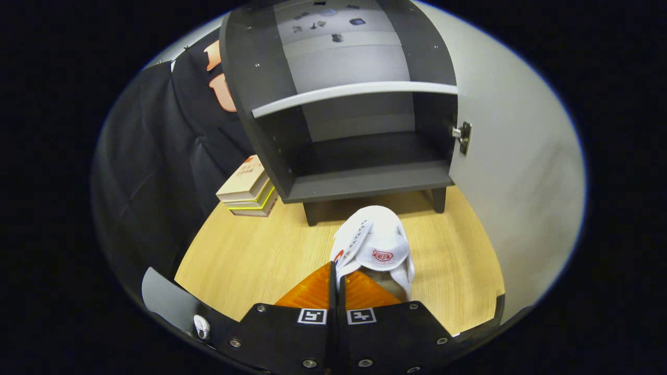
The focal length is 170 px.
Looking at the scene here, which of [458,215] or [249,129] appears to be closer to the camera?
[249,129]

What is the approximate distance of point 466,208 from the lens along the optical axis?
36.2cm

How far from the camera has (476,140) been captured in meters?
0.167

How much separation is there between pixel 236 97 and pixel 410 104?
1.531 ft

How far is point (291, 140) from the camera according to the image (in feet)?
1.216

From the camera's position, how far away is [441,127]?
296 millimetres

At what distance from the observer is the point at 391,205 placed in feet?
1.359

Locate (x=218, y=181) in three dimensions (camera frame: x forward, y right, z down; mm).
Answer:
(761, -651, -80)

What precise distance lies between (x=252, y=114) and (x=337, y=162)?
23.6 cm

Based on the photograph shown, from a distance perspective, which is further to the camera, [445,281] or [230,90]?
[445,281]

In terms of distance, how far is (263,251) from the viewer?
1.207ft

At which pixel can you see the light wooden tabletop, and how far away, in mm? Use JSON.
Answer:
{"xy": [249, 254], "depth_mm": 363}

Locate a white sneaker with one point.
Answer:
(375, 246)

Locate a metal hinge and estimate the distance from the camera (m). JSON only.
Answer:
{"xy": [463, 135], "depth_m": 0.196}

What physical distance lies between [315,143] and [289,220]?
0.290 meters

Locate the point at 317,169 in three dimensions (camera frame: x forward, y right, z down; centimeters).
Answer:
(39.8, -4.9, -6.9)

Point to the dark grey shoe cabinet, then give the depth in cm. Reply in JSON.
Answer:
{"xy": [366, 179], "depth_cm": 33.3}

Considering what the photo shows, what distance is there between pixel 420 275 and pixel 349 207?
0.827 feet

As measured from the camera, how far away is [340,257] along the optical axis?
137 mm

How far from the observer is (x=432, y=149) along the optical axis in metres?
0.374

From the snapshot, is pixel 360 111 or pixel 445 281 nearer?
pixel 445 281
